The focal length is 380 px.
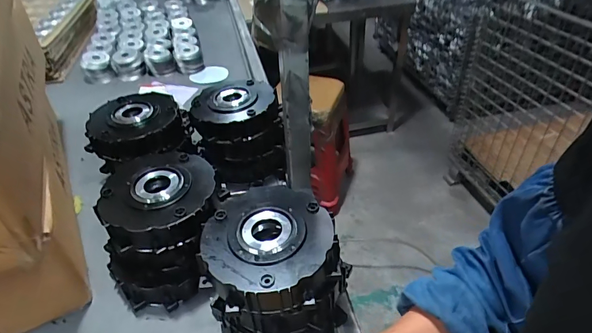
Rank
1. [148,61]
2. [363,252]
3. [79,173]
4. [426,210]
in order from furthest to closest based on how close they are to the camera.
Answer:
1. [426,210]
2. [363,252]
3. [148,61]
4. [79,173]

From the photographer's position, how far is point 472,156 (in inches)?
69.93

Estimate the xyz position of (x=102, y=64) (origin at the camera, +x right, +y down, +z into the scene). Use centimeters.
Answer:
(-56.5, -29.8, 110.2)

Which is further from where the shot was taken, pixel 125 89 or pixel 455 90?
pixel 455 90

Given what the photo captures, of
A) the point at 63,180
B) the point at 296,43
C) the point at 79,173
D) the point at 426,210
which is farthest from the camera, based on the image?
the point at 426,210

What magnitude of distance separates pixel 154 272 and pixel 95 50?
0.84 meters

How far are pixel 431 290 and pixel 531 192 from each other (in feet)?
0.40

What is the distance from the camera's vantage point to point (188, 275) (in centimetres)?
55.4

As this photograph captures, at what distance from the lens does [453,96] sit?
238.9 centimetres

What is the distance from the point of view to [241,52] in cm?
124.9

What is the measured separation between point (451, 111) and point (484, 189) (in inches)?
32.49

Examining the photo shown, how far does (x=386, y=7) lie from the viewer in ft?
8.09

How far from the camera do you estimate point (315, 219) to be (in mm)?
501

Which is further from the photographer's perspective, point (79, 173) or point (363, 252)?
point (363, 252)

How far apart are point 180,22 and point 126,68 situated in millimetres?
254

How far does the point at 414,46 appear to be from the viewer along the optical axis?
102.06 inches

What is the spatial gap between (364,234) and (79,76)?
47.34 inches

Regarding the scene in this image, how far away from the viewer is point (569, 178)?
0.26 metres

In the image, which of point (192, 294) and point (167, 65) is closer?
point (192, 294)

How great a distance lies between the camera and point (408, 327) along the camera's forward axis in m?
0.34

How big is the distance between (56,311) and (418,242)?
1.39 meters

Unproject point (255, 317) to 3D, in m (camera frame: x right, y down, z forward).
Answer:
(-0.049, 0.183, 0.457)

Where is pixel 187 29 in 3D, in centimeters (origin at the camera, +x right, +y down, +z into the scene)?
(-35.4, -44.8, 123.4)
